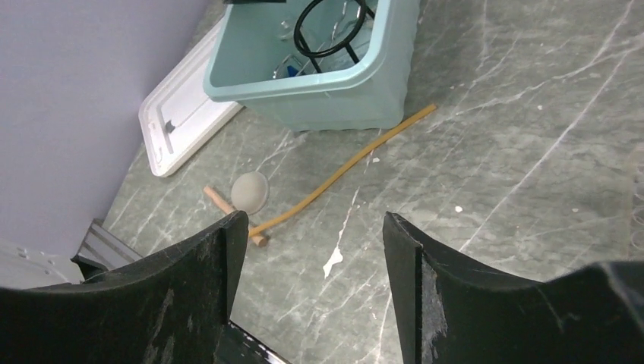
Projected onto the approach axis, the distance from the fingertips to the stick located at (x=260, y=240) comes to 13.5 centimeters.
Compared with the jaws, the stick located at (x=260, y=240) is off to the left.
